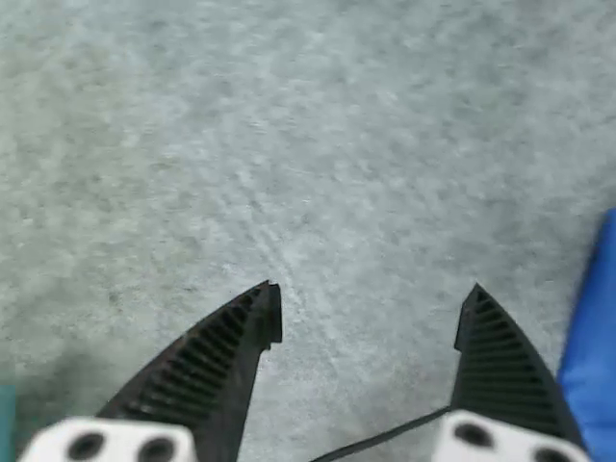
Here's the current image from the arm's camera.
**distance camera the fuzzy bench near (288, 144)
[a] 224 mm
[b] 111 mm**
[a]

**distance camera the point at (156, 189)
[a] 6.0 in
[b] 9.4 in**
[b]

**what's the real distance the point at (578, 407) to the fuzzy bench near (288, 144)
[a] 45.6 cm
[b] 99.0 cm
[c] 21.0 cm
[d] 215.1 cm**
[c]

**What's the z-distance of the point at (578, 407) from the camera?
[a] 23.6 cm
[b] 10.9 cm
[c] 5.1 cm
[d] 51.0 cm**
[a]

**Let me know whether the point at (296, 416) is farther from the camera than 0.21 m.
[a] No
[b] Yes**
[b]

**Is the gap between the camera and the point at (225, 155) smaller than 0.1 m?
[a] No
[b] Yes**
[a]

